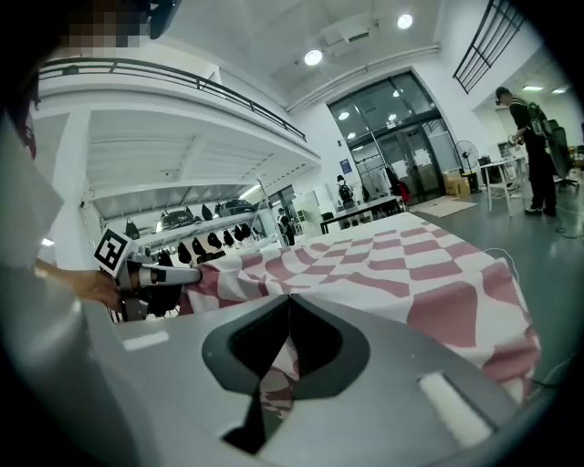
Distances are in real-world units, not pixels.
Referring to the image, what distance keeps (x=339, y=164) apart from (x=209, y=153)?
3.755m

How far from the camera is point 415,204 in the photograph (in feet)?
11.098

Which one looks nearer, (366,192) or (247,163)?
(247,163)

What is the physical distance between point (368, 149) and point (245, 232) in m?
4.477

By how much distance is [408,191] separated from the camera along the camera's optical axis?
3.250m

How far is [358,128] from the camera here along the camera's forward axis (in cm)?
376.0

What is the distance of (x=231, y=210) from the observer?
5.053 ft

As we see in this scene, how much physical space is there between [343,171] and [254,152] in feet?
9.409

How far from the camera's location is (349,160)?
3.988m

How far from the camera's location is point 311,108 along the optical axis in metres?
4.054

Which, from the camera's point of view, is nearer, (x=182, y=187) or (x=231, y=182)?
(x=182, y=187)

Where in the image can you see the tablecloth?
(401, 265)

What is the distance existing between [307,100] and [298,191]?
3314 mm

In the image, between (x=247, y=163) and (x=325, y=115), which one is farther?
(x=325, y=115)

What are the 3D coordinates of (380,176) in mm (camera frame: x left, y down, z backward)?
(-2619, -1507, -3546)

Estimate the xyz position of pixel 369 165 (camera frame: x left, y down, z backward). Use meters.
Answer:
(-2.458, -1.988, -3.887)

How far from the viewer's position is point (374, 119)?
3419mm

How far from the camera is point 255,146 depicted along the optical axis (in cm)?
224.2
